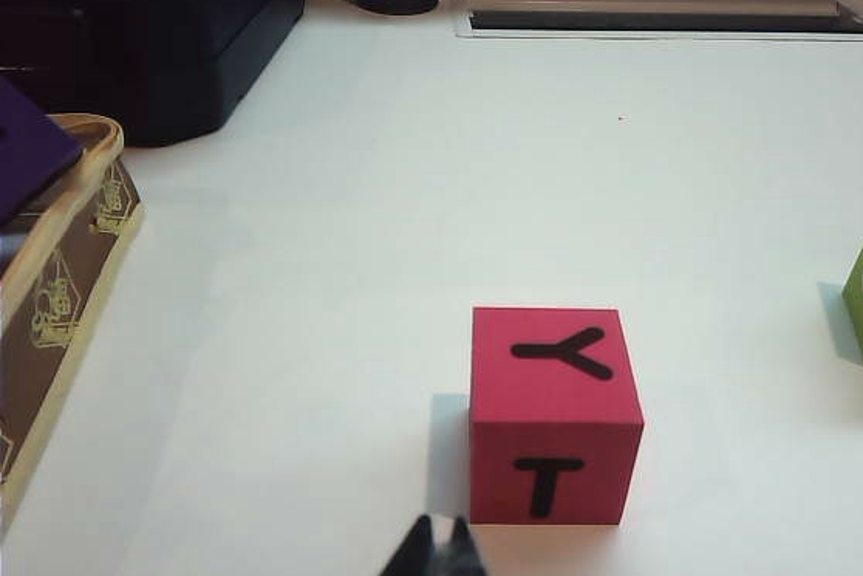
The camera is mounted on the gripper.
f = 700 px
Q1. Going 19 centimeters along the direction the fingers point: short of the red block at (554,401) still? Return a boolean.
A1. false

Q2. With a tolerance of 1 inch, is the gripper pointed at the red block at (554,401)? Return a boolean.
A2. false

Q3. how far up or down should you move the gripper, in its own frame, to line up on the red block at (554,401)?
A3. 5.6 centimeters down

